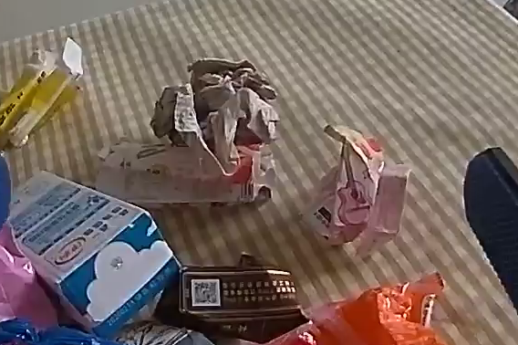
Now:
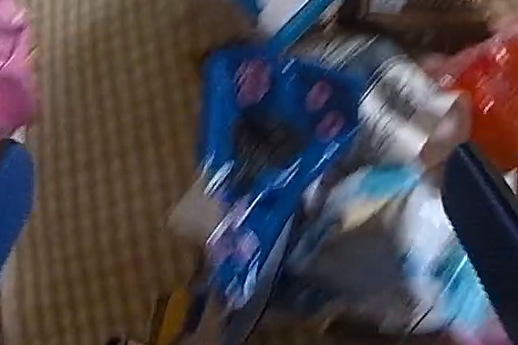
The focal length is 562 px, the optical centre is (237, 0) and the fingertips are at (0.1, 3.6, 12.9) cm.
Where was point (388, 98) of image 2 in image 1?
out of view
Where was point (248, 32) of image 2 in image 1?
[73, 321]
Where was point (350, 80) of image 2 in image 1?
out of view
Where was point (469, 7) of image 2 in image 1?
[280, 302]
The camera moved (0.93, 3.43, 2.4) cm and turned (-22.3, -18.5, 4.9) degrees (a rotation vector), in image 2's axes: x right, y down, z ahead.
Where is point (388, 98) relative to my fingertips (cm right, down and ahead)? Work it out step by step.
In image 1: out of view, so can't triangulate
Depth ≈ 19.9 cm
Right of the camera ≈ 5.6 cm
Down from the camera ≈ 3.6 cm
Offset = (right, down, depth) - fingertips = (5.6, 3.6, 19.9) - (0.1, 3.6, 12.9) = (5.5, 0.0, 7.0) cm
Would the fingertips close on that exact spot? no
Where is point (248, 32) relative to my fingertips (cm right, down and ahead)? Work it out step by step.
In image 1: (73, 321)
Lens distortion: too large to triangulate
Depth ≈ 21.9 cm
Right of the camera = (x - centre x) · depth / focal length = (248 - 237) · 21.9 / 562 = 0.4 cm
Down from the camera = (y - centre y) · depth / focal length = (32 - 0) · 21.9 / 562 = 1.2 cm
Offset = (right, down, depth) - fingertips = (0.4, 1.2, 21.9) - (0.1, 3.6, 12.9) = (0.3, -2.4, 9.0) cm
Would the fingertips close on that exact spot? no
